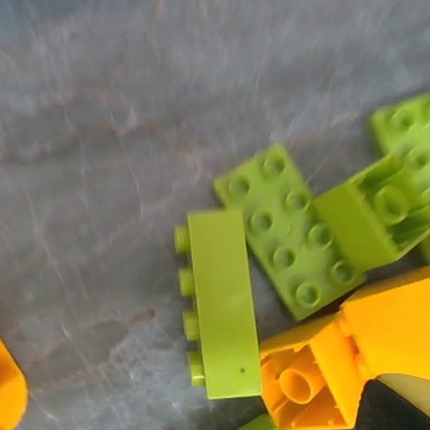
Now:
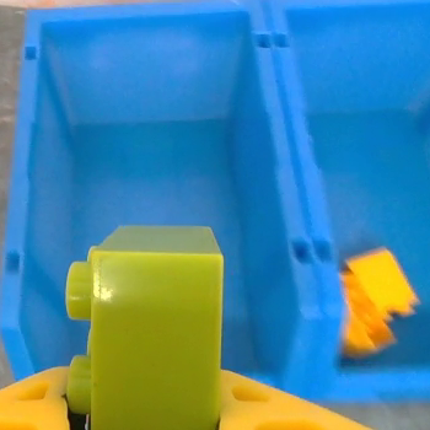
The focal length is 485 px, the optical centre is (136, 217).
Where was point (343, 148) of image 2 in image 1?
out of view
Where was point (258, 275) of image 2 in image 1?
out of view
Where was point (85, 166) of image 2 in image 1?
out of view
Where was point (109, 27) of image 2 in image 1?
out of view
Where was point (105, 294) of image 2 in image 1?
moved
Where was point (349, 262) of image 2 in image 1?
out of view
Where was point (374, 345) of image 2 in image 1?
out of view
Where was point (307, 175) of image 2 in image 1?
out of view
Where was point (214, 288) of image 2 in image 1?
moved
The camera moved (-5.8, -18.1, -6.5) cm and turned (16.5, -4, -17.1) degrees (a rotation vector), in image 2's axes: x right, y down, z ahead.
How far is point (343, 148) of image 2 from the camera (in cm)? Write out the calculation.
Same point in image 1: out of view, so can't triangulate
Estimated depth ≈ 38.3 cm
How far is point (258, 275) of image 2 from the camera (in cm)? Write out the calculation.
Same point in image 1: out of view, so can't triangulate
Estimated depth ≈ 30.6 cm
